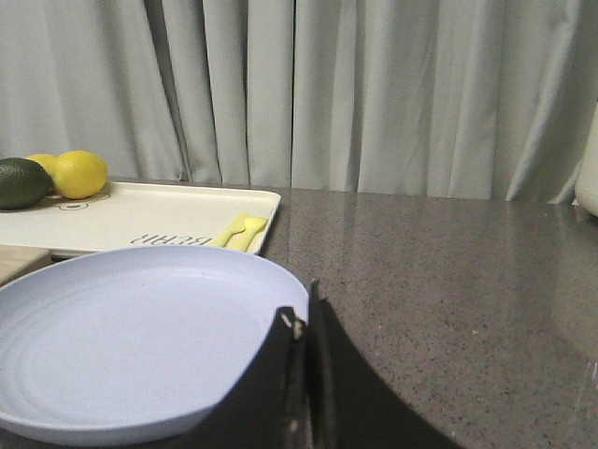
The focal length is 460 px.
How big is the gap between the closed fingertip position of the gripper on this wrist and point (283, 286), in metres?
0.250

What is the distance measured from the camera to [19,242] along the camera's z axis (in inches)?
19.33

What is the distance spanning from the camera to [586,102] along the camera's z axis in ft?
2.251

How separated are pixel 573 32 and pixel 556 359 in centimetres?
50.7

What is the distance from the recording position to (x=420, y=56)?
70.0 cm

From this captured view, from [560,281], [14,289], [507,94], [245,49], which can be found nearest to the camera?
[14,289]

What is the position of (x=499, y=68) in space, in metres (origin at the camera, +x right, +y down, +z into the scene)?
(0.296, -0.211, 0.676)

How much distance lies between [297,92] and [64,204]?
37.7 cm

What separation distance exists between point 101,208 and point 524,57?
63.3 cm

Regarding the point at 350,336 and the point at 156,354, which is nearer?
the point at 156,354

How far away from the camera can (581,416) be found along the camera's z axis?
0.271m

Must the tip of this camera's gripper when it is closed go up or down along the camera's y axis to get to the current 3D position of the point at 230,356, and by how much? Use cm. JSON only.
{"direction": "down", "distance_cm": 6.4}

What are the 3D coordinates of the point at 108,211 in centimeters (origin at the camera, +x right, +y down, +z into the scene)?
(-24.3, -0.2, 60.0)

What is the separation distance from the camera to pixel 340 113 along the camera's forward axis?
29.02 inches

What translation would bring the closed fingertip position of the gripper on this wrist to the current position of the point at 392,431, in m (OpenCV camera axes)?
(0.010, -0.002, -0.053)

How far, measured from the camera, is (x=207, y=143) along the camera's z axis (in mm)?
778

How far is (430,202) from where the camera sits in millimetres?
718

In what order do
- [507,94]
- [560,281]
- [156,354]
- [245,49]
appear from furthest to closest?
1. [245,49]
2. [507,94]
3. [560,281]
4. [156,354]

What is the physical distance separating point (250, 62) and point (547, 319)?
553 mm

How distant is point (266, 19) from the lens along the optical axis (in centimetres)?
70.3

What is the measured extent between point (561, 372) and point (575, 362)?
2.0 cm

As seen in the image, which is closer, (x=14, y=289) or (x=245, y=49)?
(x=14, y=289)

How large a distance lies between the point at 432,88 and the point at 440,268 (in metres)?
0.357

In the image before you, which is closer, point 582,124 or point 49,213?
point 49,213

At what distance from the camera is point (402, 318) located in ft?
1.225

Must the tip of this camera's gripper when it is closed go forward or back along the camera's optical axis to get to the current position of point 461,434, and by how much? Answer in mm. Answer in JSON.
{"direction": "forward", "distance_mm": 139}

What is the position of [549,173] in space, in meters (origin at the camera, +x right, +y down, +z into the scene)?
(0.405, -0.064, 0.741)
